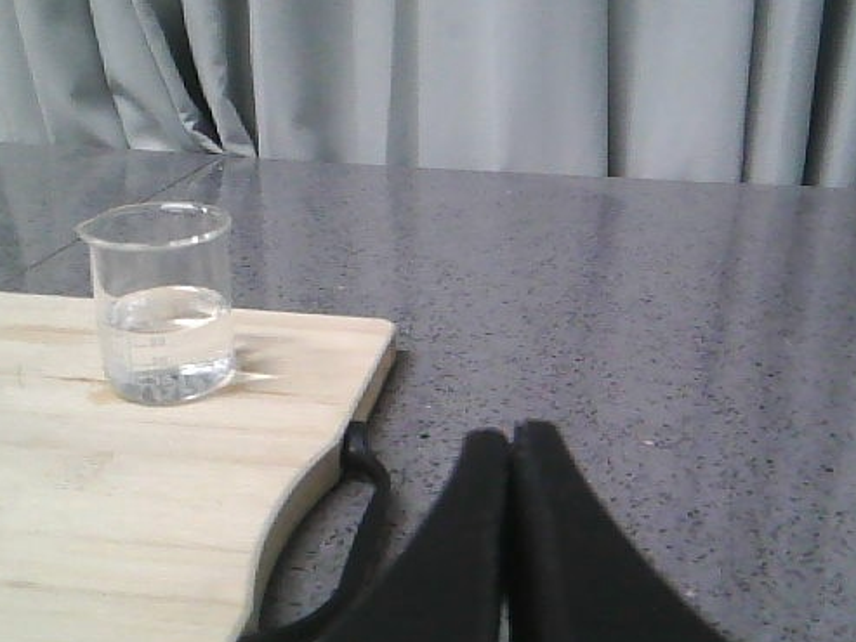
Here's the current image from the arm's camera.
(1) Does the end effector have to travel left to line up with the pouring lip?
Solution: yes
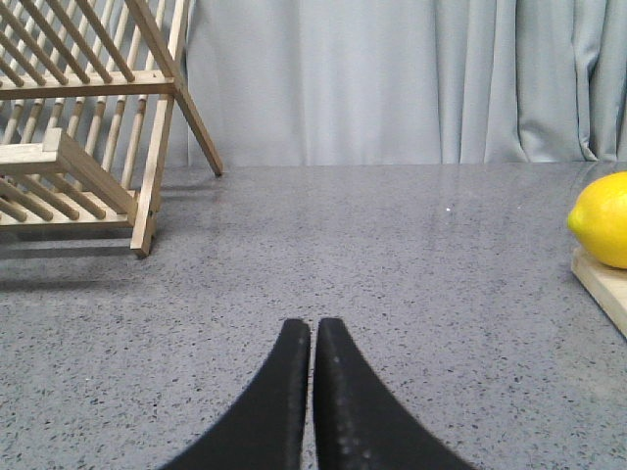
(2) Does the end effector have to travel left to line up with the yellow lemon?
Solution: no
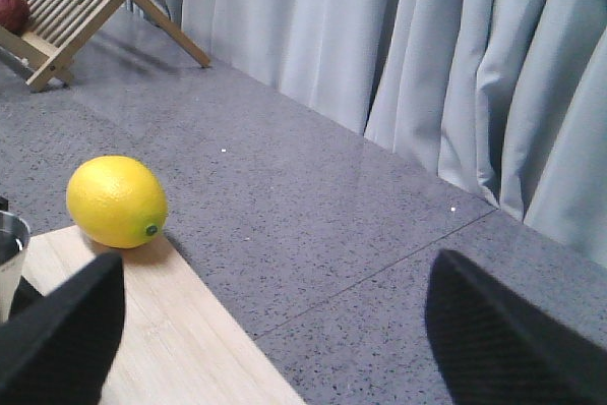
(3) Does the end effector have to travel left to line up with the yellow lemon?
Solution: yes
